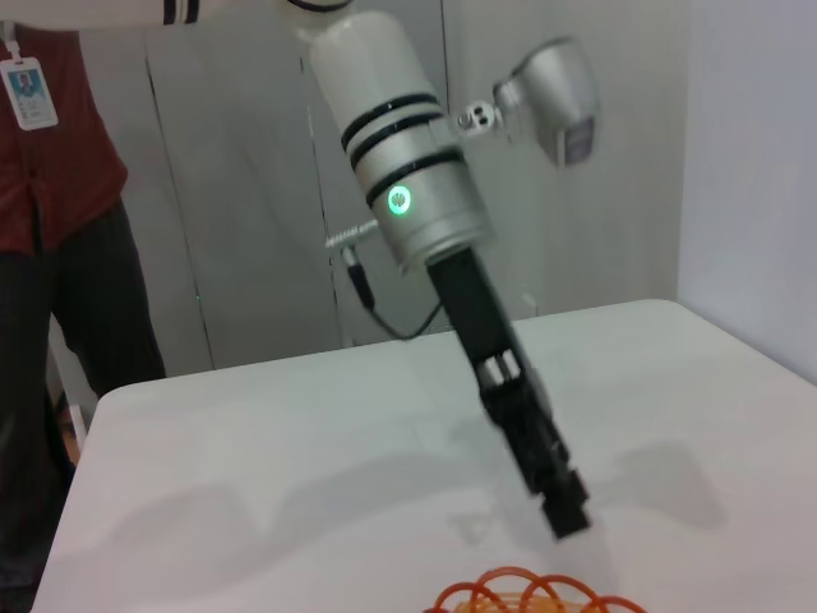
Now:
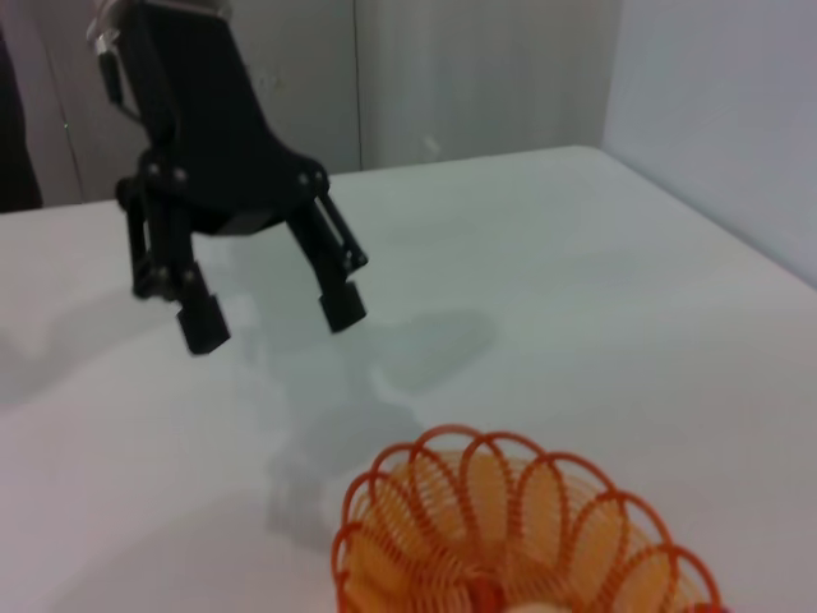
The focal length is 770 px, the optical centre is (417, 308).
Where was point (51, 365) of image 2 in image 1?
[170, 513]
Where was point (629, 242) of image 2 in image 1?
[706, 388]
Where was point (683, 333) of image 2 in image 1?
[759, 478]
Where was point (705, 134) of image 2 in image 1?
[772, 283]
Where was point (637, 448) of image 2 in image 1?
[709, 593]
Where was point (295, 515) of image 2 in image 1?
out of view
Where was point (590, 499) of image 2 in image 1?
out of view
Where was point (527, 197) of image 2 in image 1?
[605, 347]
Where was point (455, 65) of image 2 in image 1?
[545, 226]
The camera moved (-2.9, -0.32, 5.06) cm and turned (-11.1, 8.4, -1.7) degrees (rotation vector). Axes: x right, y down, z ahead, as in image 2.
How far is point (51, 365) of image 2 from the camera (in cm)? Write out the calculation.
In image 1: (170, 513)
Lens distortion: small
Without the rotation = (170, 513) rotated by (11.1, -8.4, 1.7) degrees = (44, 357)
Shift in y = 357 - 365 = -8 px, too small to triangulate
Estimated depth ≈ 47.1 cm
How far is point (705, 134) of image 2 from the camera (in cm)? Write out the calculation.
In image 1: (772, 283)
Lens distortion: small
Without the rotation = (772, 283) rotated by (11.1, -8.4, 1.7) degrees = (652, 145)
Shift in x = 652 - 705 = -53 px
Pixels from centre = 652 - 417 = 235 px
Depth = (focal length · move right - pixels from centre · move ahead) / shift = (770 · (-2.9) - 235 · 5.06) / (-53) = (-2233 - 1189.1) / (-53) = -3422.1 / (-53) = 64.6 cm
